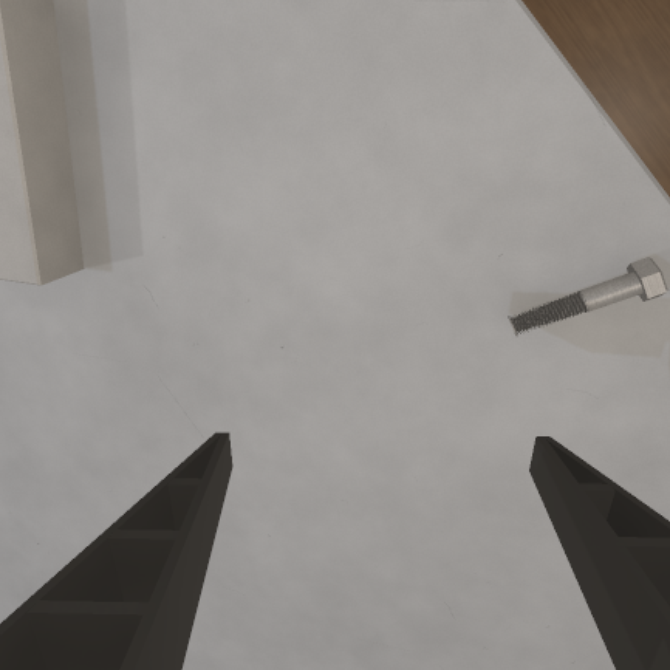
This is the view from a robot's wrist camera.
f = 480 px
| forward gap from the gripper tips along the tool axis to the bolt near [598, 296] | 0.10m |
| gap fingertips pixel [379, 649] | 0.27m |
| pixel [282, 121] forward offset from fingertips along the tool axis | 0.14m |
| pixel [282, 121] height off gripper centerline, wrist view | 0.06m up |
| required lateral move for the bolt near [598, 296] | right |
